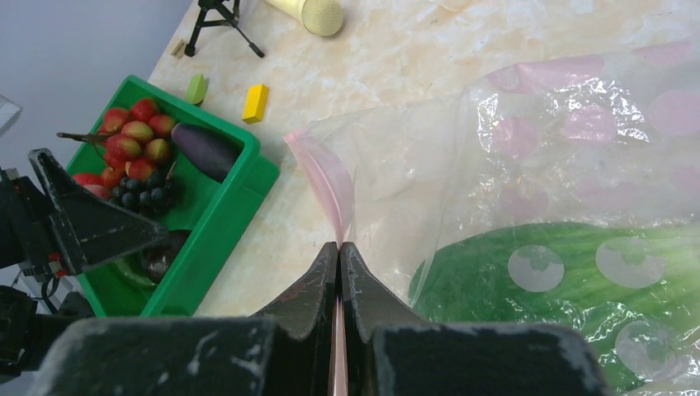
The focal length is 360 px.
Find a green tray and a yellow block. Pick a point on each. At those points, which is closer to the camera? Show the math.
Green tray: at (215, 210), depth ≈ 34.0 cm
Yellow block: at (256, 101), depth ≈ 45.1 cm
Comparison: 34.0 < 45.1
Closer to the camera: green tray
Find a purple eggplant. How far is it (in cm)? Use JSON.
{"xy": [212, 153], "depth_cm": 40.1}
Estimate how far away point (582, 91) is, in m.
0.247
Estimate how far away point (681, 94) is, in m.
0.222
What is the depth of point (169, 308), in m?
0.353
